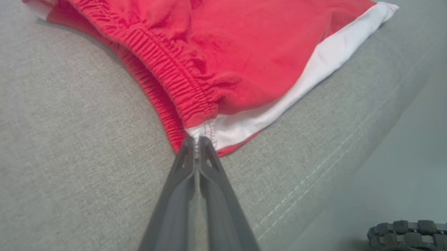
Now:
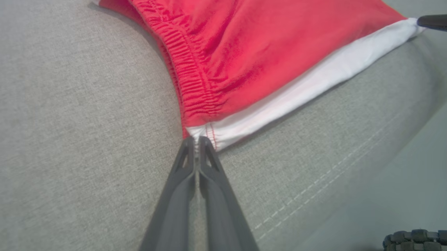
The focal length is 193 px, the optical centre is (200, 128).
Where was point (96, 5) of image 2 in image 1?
[43, 20]
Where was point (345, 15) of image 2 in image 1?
[315, 4]
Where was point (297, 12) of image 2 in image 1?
[264, 6]
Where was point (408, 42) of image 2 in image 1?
[380, 28]
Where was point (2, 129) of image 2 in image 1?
out of view
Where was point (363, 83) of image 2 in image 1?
[341, 76]
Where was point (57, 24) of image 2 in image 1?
out of view
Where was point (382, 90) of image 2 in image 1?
[361, 81]
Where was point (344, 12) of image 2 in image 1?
[313, 2]
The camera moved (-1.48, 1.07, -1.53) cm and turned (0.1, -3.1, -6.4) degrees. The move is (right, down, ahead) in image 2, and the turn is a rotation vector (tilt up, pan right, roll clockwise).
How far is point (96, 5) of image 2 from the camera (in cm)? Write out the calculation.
Match in image 1: (43, 20)
Lens distortion: too large to triangulate
Depth by eye ~ 17.8 cm
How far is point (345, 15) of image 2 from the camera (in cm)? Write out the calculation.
Match in image 1: (315, 4)
Lens distortion: too large to triangulate
Depth by eye ~ 18.1 cm
